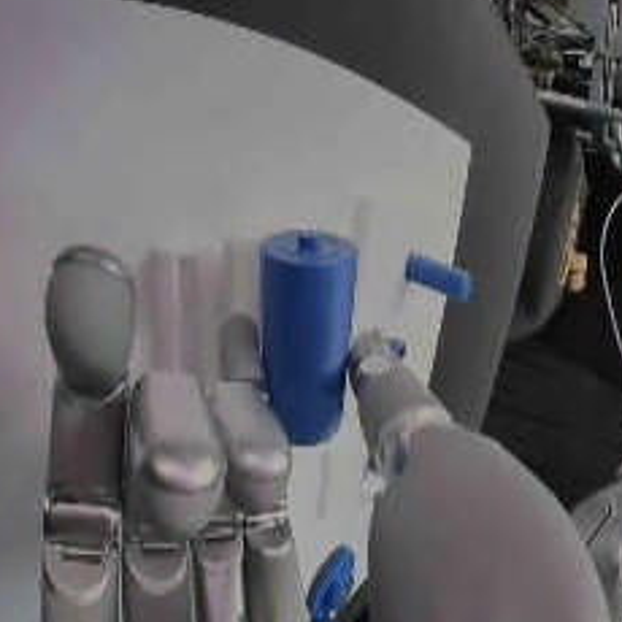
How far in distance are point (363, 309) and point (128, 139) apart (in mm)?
145

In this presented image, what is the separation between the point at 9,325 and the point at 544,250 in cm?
148.7

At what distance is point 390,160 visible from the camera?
209 mm

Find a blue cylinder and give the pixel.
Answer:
(306, 325)

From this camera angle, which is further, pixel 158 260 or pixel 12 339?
pixel 158 260

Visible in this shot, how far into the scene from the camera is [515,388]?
1.95 metres

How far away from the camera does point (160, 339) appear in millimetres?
125

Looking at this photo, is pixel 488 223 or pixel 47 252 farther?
pixel 488 223

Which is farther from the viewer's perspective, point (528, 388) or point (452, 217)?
point (528, 388)

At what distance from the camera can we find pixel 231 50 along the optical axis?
0.12m

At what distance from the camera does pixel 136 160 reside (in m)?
0.11

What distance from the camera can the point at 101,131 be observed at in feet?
0.32

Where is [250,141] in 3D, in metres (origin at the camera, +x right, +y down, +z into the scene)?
(-0.023, -0.053, 0.138)

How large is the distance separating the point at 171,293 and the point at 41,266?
1.79 inches

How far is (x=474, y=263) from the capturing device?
1.246 feet

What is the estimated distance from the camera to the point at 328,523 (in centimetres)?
25.5

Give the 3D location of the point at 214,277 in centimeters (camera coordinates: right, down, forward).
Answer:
(-3.6, -1.1, 13.7)

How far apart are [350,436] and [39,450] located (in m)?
0.19
